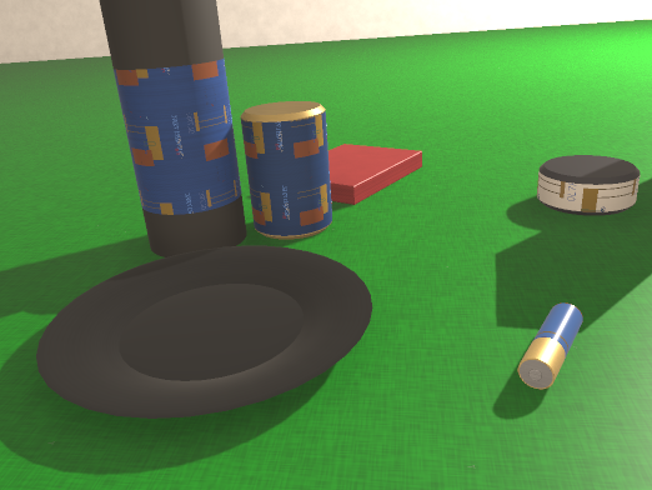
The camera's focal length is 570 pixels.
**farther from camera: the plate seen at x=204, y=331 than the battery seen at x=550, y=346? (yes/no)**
yes

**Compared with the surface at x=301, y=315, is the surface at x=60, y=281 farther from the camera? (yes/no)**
yes

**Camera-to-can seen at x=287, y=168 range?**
474 millimeters

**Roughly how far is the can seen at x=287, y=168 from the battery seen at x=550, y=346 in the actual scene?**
260 millimeters

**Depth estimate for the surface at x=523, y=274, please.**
413 millimeters

